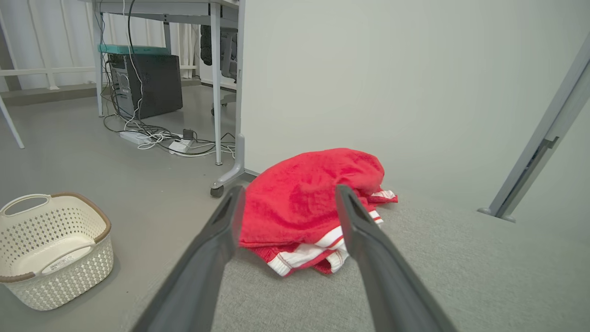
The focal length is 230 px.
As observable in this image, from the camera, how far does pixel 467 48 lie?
573mm

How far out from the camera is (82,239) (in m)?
0.649

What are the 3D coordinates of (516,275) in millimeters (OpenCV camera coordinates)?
(285, 128, 272)

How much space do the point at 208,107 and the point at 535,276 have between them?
2512 mm

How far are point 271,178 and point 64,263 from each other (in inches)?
21.69

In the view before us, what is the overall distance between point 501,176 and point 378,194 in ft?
1.736

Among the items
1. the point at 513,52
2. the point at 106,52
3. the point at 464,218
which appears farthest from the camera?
the point at 106,52

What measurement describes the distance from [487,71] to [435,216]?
47.9 cm

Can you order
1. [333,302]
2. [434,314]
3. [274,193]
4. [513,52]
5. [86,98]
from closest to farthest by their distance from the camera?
[434,314] < [333,302] < [274,193] < [513,52] < [86,98]

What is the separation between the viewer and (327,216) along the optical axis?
9.88 inches

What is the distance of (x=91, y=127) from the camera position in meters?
1.482

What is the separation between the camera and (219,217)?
87mm

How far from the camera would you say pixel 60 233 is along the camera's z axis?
62.5cm

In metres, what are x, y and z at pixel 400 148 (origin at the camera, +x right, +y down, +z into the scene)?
(0.350, -0.091, 0.741)

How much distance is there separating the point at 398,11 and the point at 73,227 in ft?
3.697

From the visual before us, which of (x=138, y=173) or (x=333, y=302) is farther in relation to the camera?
(x=138, y=173)

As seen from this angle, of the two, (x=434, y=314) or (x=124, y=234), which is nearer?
(x=434, y=314)

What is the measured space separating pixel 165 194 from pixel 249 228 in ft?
2.903

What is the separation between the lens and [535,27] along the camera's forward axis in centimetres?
50.0

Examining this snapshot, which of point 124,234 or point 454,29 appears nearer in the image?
point 454,29

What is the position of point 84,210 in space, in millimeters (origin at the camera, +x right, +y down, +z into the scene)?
(-612, 100, 634)

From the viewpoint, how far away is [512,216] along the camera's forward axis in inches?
26.40

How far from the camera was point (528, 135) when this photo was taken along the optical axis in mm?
584
